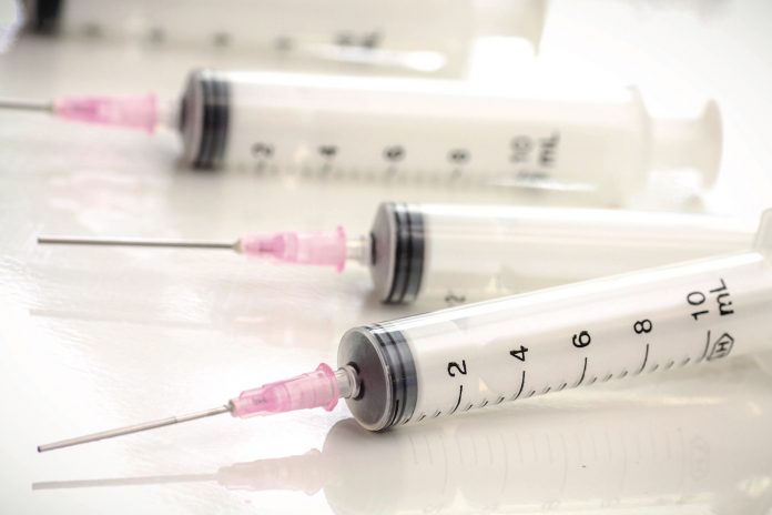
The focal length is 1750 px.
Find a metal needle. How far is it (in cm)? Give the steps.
Position in the image: (135, 243)
Edge pixels: (38, 239), (237, 245)
Apparent size = sqrt((237 - 38)**2 + (245 - 239)**2) = 199 px
Real size ~ 3.3 cm
Distance = focal length * real size / apparent size = 1750 * 3.3 / 199 = 29.0 cm
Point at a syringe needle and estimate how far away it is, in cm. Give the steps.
Position in the image: (253, 403)
Edge pixels: (38, 450), (357, 381)
Apparent size = sqrt((357 - 38)**2 + (450 - 381)**2) = 326 px
Real size ~ 4.7 cm
Distance = focal length * real size / apparent size = 1750 * 4.7 / 326 = 25.2 cm
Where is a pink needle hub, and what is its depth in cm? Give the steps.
Position in the image: (301, 248)
Edge pixels: (240, 245), (346, 249)
Apparent size = sqrt((346 - 240)**2 + (249 - 245)**2) = 106 px
Real size ~ 1.8 cm
Distance = focal length * real size / apparent size = 1750 * 1.8 / 106 = 29.7 cm
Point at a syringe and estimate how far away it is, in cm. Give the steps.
Position in the image: (488, 246)
Edge pixels: (39, 241), (749, 241)
Apparent size = 749 - 39 = 710 px
Real size ~ 11.7 cm
Distance = focal length * real size / apparent size = 1750 * 11.7 / 710 = 28.8 cm
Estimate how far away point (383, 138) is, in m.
0.34
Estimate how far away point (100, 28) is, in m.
0.40
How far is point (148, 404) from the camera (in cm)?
25.7
